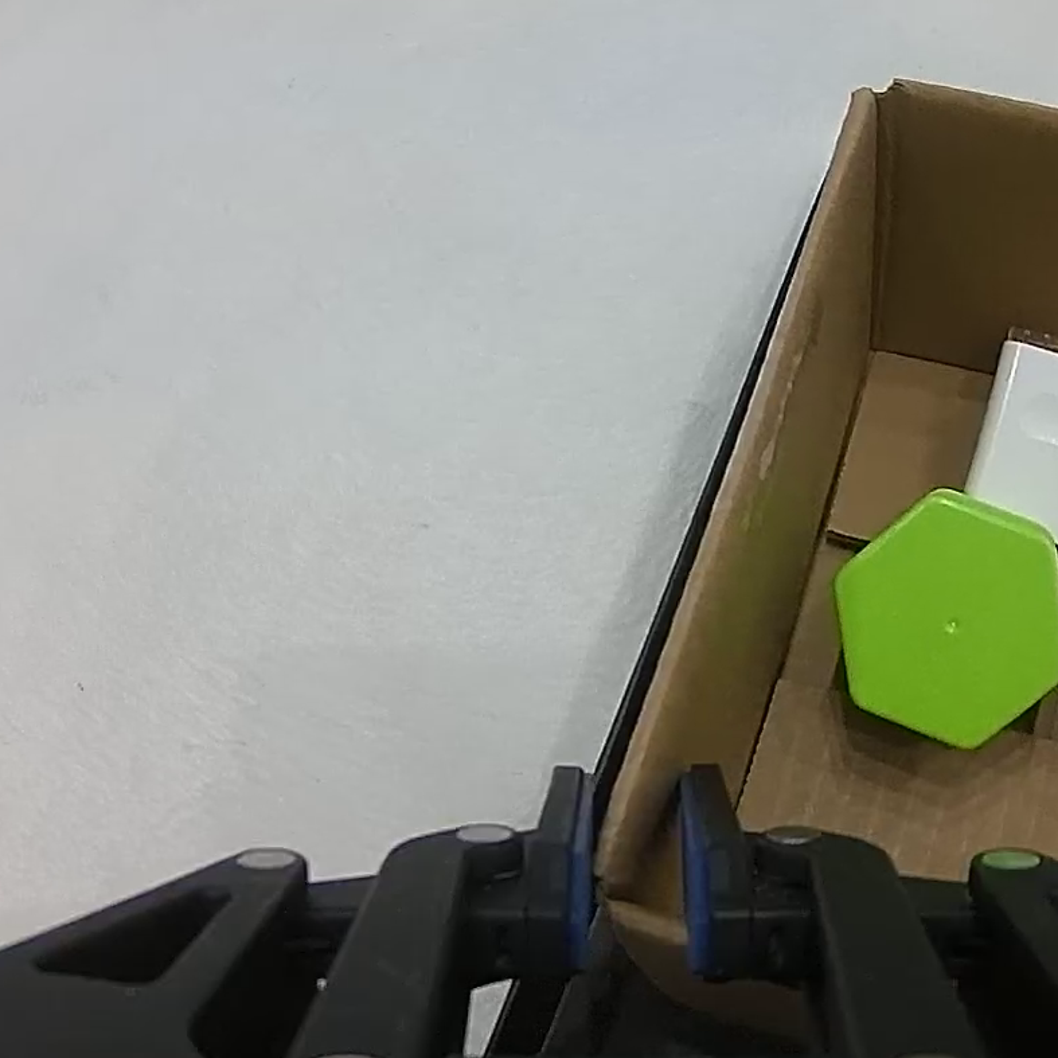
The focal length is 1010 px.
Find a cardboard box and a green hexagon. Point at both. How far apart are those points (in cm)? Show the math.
Cardboard box: at (967, 215), depth ≈ 23.0 cm
Green hexagon: at (952, 616), depth ≈ 18.4 cm
Gap across the image ≈ 9.8 cm
Depth gap = 23.0 - 18.4 = 4.6 cm
Straight-line distance = √(gap across the image² + depth gap²) = √(9.8² + 4.6²) = 10.8 cm
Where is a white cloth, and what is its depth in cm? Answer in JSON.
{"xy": [175, 422], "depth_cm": 32.1}
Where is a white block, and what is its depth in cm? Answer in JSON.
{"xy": [1055, 416], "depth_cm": 22.2}
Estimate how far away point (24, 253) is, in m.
0.394
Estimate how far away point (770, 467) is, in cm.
17.1
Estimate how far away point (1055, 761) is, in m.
0.211
